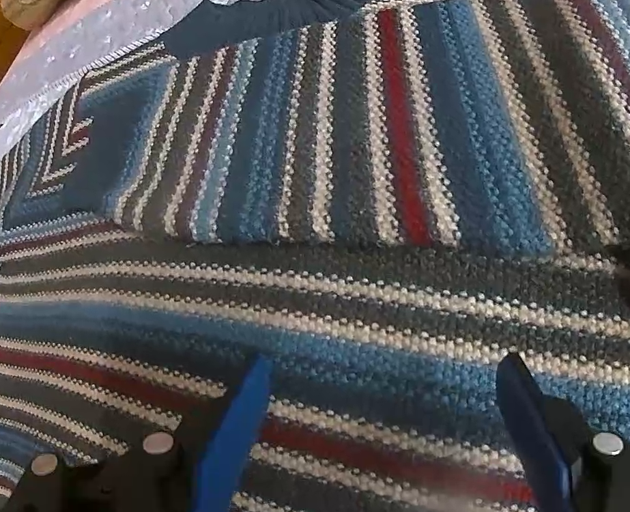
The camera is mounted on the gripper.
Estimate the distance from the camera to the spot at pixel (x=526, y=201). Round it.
15 cm.
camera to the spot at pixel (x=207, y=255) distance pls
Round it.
22 cm.
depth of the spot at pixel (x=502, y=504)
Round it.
13 cm.
